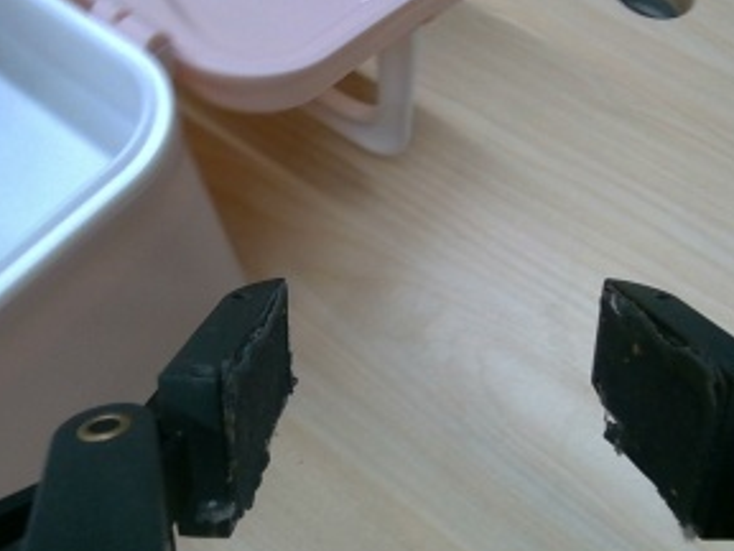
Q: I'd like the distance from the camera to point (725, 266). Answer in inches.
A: about 9.7 inches
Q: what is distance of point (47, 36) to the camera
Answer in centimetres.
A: about 14.8 centimetres
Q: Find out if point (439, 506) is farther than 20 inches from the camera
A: nope
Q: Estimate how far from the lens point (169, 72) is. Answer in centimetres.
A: about 14.0 centimetres
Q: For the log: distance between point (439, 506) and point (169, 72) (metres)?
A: about 0.170 metres
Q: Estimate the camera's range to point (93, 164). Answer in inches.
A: about 5.8 inches
